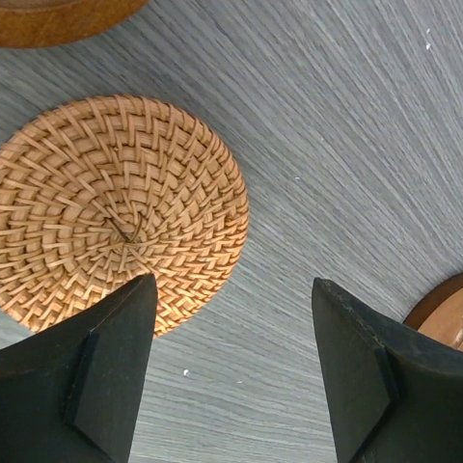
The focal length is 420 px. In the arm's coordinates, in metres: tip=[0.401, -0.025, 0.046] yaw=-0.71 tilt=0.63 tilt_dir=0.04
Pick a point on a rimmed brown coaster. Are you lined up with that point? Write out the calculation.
Rimmed brown coaster: at (457, 315)
Where the gripper would land if lowered straight down: (204, 255)
Offset right in the image ≈ 0.188 m
Offset up in the image ≈ -0.098 m
Image right, in the arm's axes = (cos(yaw), sin(yaw)) = (cos(-0.71), sin(-0.71)) = (0.758, -0.652)
Image up, in the arm's axes = (-sin(yaw), cos(yaw)) = (0.652, 0.758)
Move = offset right · image right + offset up · image up = 0.188 · (0.758, -0.652) + (-0.098) · (0.652, 0.758) = (0.079, -0.197) m
New position = tip + move = (0.401, -0.025) + (0.079, -0.197) = (0.480, -0.222) m
Length of the move = √(0.079² + (-0.197)²) = 0.212 m
Lined up (within 0.02 m)? 0.212 ≥ 0.02, so no
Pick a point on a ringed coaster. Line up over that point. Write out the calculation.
Ringed coaster: at (111, 203)
Where the gripper would land if lowered straight down: (204, 255)
Offset right in the image ≈ -0.034 m
Offset up in the image ≈ 0.029 m
Image right, in the arm's axes = (cos(yaw), sin(yaw)) = (cos(-0.71), sin(-0.71)) = (0.758, -0.652)
Image up, in the arm's axes = (-sin(yaw), cos(yaw)) = (0.652, 0.758)
Move = offset right · image right + offset up · image up = -0.034 · (0.758, -0.652) + 0.029 · (0.652, 0.758) = (-0.007, 0.044) m
New position = tip + move = (0.401, -0.025) + (-0.007, 0.044) = (0.394, 0.019) m
Length of the move = √((-0.007)² + 0.044²) = 0.045 m
Lined up before the move (within 0.02 m)? 0.045 ≥ 0.02, so no
